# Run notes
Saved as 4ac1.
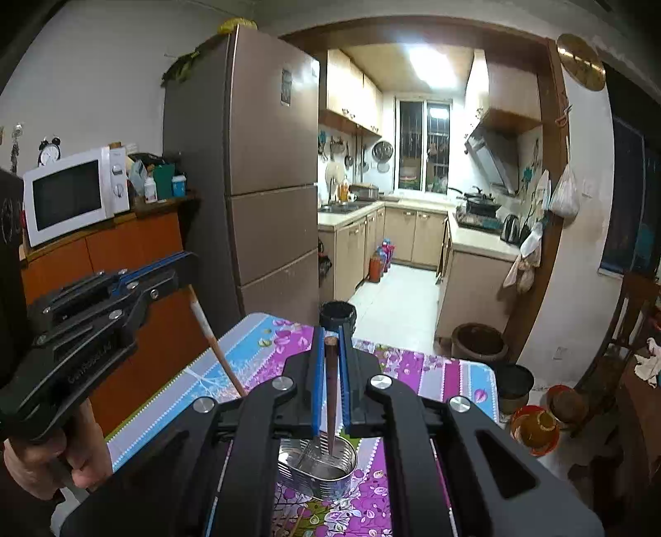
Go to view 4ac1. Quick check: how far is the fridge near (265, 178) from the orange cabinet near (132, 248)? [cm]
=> Best guess: 57.4 cm.
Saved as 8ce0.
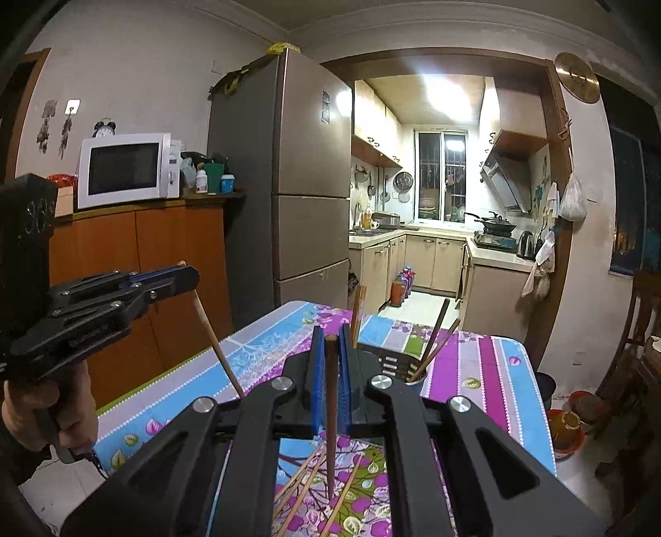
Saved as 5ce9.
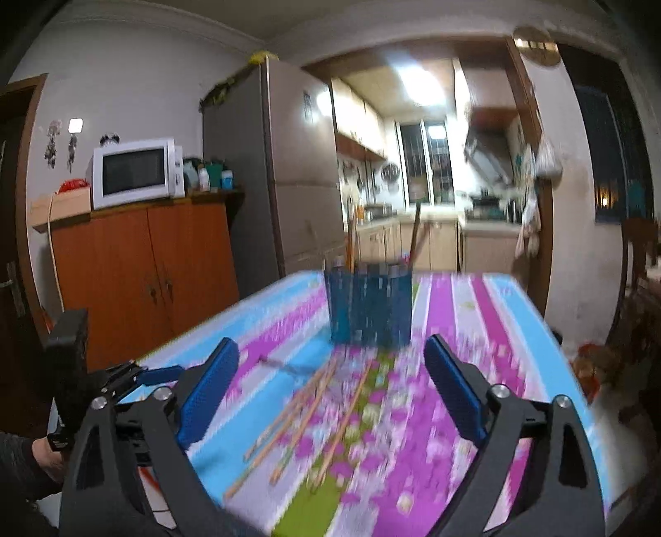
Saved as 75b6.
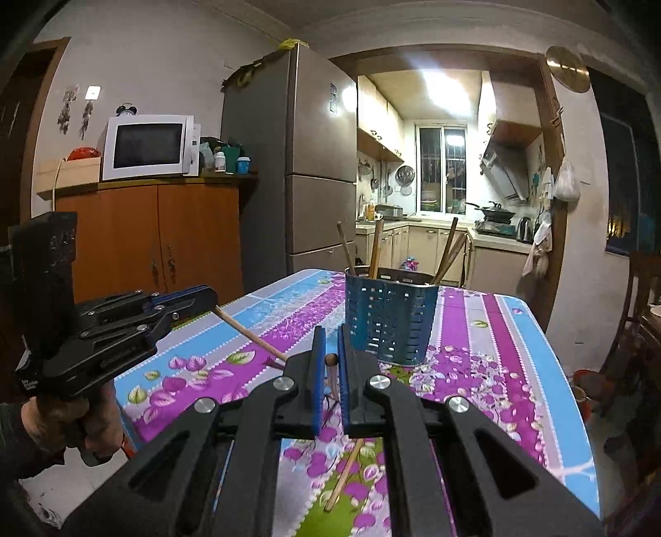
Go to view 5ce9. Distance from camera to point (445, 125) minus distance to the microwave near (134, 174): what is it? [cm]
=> The gap is 229.7 cm.
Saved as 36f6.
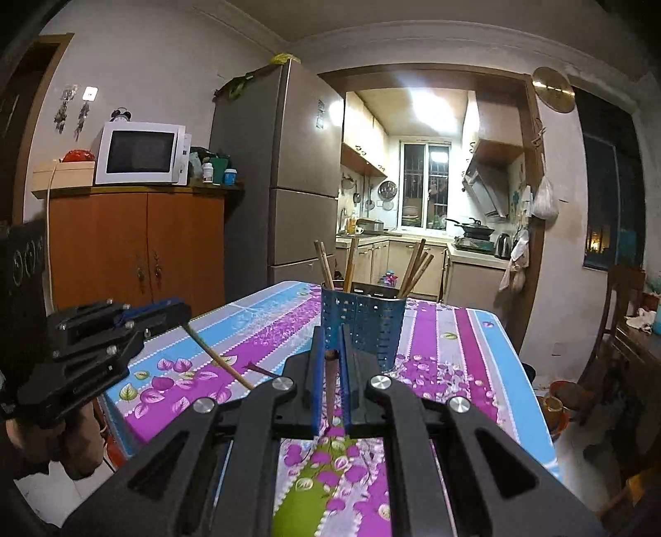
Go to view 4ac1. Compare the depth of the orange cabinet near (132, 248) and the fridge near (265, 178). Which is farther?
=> The more distant is the fridge.
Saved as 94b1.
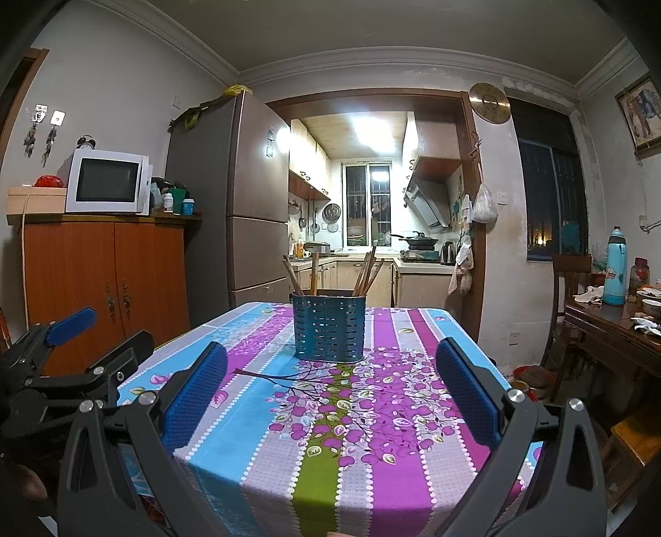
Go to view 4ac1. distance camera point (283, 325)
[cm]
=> Roughly 76.3 cm.
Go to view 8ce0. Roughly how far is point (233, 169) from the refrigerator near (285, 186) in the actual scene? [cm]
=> Somewhere around 34.5 cm.
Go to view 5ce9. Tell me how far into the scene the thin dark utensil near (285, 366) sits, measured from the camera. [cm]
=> I'd estimate 39.0 cm.
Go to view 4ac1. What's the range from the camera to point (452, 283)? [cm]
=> Roughly 150.7 cm.
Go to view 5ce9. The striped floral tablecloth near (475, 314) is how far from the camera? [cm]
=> 47.5 cm, roughly.
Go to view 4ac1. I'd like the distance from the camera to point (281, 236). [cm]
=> Depth: 108.5 cm.
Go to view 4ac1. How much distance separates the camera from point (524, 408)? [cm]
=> About 95.0 cm from the camera.
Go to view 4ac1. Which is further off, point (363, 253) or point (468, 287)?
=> Point (363, 253) is further.
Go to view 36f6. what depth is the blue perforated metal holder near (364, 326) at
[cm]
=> It's 40.6 cm away.
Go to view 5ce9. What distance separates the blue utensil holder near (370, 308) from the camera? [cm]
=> I'd say 38.9 cm.
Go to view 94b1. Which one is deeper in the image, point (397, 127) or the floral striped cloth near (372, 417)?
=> Point (397, 127).
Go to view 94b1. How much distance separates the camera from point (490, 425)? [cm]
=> It's roughly 5.9 cm from the lens.
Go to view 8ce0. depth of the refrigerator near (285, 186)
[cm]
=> It's 94.8 cm away.
